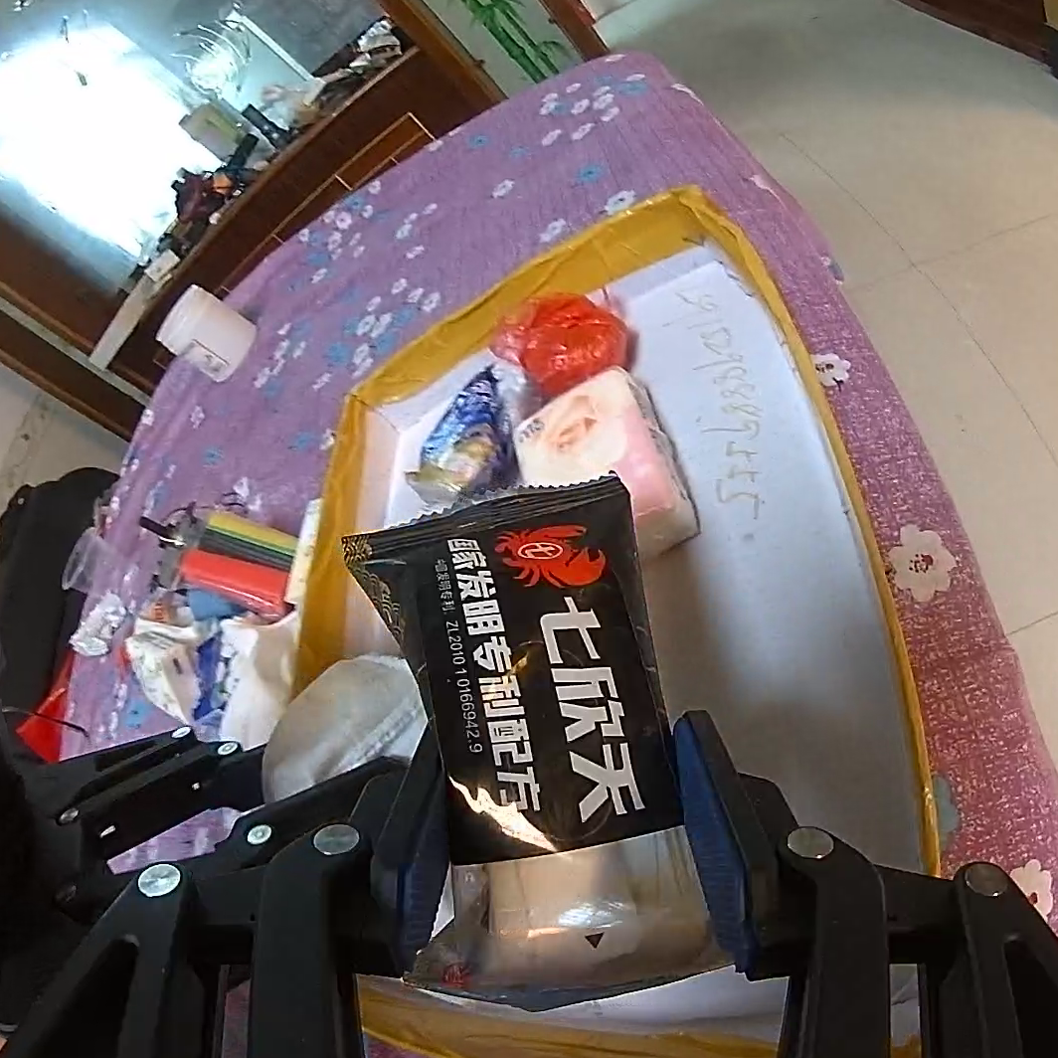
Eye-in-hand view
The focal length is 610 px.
(1) What gripper opening do I need for the black packet?
Solution: 4.8 centimetres
(2) quick check: the black packet or the red plastic bag seen at 561,341 closer to cam?
Solution: the black packet
